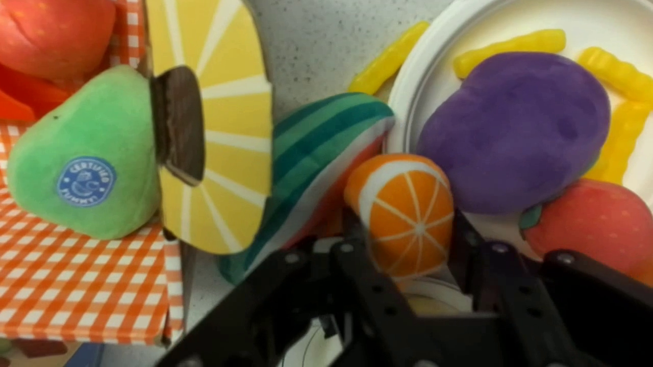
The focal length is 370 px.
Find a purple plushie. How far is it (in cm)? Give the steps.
Location: (513, 136)
Edge pixels: (473, 71), (561, 188)
Size in pixels = √((561 − 473)² + (188 − 71)²) = 146 px
Actual size ≈ 6.5 cm
Depth = focal length × actual size ÷ size in pixels = 370 × 6.5 ÷ 146 = 16.5 cm
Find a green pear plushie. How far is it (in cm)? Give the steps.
Location: (82, 179)
Edge pixels: (74, 95), (88, 235)
Size in pixels = √((88 − 74)² + (235 − 95)²) = 141 px
Actual size ≈ 6.3 cm
Depth = focal length × actual size ÷ size in pixels = 370 × 6.3 ÷ 141 = 16.5 cm
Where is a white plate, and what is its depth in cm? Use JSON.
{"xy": [608, 24], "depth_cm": 19.1}
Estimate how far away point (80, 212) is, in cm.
16.4
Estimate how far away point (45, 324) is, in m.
0.144
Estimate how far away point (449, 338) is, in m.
0.088
